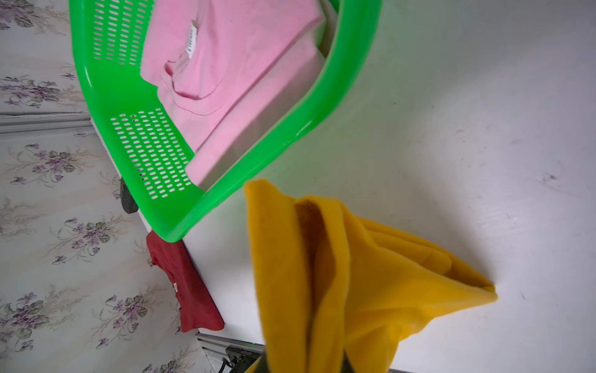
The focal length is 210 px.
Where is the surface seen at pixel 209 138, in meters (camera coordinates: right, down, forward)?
(-0.106, -0.052, 0.246)

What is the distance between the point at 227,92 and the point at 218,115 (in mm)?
32

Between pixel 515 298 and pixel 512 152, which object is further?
pixel 515 298

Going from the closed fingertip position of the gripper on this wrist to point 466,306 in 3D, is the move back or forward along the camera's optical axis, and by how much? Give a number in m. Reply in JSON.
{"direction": "forward", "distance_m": 0.056}

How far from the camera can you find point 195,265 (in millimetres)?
498

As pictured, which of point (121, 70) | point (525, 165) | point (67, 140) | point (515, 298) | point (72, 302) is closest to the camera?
point (525, 165)

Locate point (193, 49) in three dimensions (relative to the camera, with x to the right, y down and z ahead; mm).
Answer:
(-118, -141, 233)

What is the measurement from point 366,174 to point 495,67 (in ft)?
0.344

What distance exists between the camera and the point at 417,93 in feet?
0.504

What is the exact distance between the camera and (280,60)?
0.171 meters

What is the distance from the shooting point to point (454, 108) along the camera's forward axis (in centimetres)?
14.4

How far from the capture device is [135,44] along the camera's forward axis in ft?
0.902

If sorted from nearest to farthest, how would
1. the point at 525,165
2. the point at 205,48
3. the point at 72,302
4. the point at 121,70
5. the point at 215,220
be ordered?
the point at 525,165 < the point at 205,48 < the point at 121,70 < the point at 215,220 < the point at 72,302

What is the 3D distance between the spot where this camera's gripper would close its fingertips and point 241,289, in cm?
35.5

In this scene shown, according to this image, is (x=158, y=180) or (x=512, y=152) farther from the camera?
(x=158, y=180)

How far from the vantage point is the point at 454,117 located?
0.145 m

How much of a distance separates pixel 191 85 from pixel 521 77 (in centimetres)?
30.0

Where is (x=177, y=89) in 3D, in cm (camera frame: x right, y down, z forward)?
(-16.0, -11.8, 27.4)

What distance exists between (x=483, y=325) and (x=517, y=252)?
7.1cm

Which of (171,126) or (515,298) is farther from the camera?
(171,126)

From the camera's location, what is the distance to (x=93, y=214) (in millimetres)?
615

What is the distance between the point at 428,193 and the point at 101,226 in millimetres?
831

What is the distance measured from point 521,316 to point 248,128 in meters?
0.267

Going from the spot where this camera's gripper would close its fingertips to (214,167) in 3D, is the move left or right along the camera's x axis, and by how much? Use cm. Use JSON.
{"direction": "left", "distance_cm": 10.6}

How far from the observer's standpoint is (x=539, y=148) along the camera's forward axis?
0.126m

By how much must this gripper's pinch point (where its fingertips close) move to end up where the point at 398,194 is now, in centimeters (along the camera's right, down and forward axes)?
(8.5, -4.3, 8.5)

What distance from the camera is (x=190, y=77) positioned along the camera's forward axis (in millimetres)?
251
